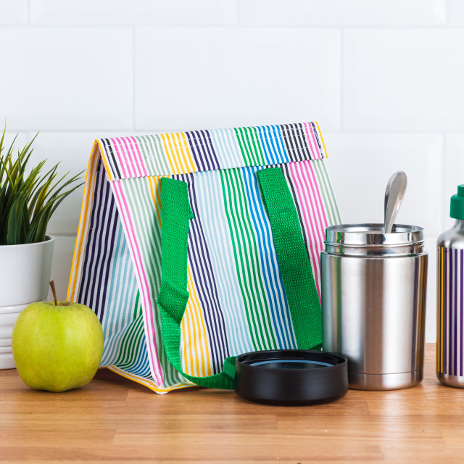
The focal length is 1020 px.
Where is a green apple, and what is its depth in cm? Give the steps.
Location: (56, 345)
Edges: (22, 379), (91, 310)
Size in pixels = √((91 - 22)² + (379 - 310)²) = 98 px
Real size ≈ 8.2 cm
Distance from the camera = focal length × real size / size in pixels = 1020 × 8.2 / 98 = 85.3 cm
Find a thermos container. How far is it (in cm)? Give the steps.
Location: (451, 298)
Edges: (449, 385), (458, 186)
Size in pixels = √((458 - 449)² + (385 - 186)²) = 199 px
Real size ≈ 17.0 cm
Distance from the camera = focal length × real size / size in pixels = 1020 × 17.0 / 199 = 87.1 cm
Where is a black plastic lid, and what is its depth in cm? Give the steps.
Location: (291, 377)
Edges: (235, 377), (346, 377)
Size in pixels = 346 - 235 = 111 px
Real size ≈ 9.1 cm
Distance from the camera = focal length × real size / size in pixels = 1020 × 9.1 / 111 = 83.6 cm
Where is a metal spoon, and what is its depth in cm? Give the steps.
Location: (394, 199)
Edges: (386, 233), (400, 171)
Size in pixels = √((400 - 386)² + (233 - 171)²) = 64 px
Real size ≈ 5.5 cm
Distance from the camera = focal length × real size / size in pixels = 1020 × 5.5 / 64 = 87.7 cm
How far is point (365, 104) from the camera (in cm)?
105.5
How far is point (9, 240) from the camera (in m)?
0.95
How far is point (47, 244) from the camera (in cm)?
96.5
